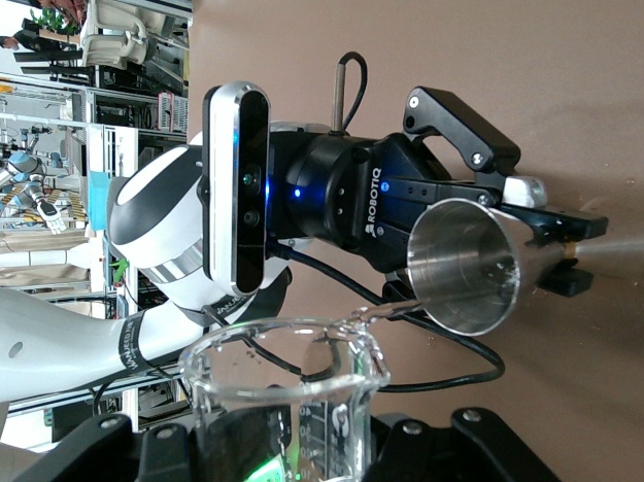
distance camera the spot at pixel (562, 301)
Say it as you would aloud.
Thirty-five centimetres.
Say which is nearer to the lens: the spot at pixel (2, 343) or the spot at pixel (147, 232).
The spot at pixel (147, 232).
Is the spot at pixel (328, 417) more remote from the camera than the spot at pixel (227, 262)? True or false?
False.
